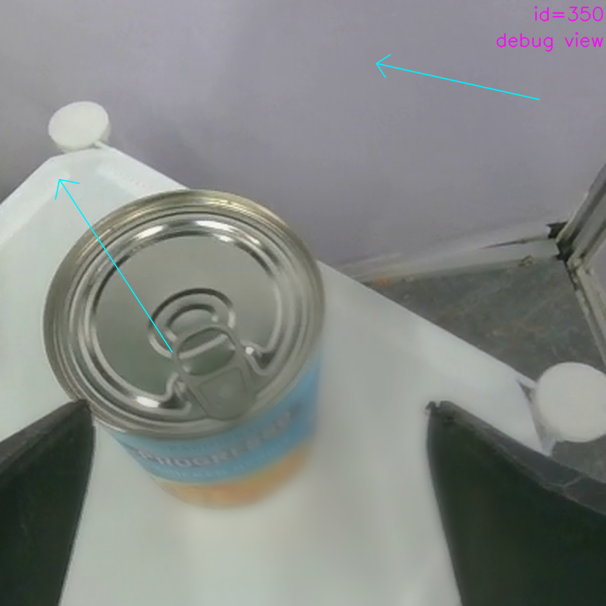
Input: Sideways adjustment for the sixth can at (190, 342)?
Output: left by 2.0 centimetres
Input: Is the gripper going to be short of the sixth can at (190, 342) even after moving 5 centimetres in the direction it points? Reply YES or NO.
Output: NO
